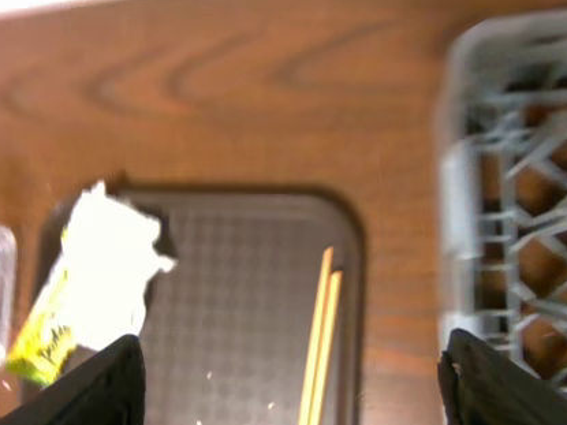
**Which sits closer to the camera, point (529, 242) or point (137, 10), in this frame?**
The closer one is point (529, 242).

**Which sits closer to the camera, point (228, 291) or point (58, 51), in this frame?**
The closer one is point (228, 291).

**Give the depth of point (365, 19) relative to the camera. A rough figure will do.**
About 38 cm from the camera.

